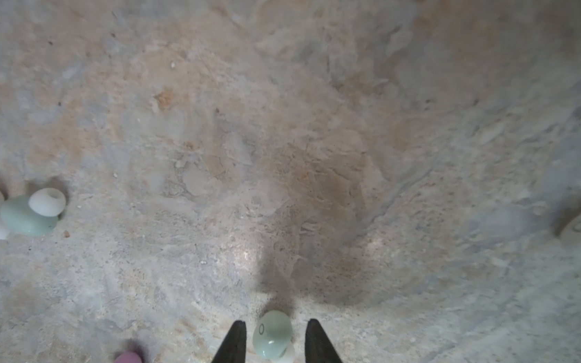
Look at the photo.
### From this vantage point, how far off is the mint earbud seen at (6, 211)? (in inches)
3.7 inches or so.

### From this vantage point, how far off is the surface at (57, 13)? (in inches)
3.4 inches or so.

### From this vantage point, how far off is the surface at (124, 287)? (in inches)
4.5 inches or so.

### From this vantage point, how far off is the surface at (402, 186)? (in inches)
3.6 inches or so.

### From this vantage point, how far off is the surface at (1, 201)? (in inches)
4.1 inches or so.

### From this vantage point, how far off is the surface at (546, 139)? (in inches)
3.3 inches or so.

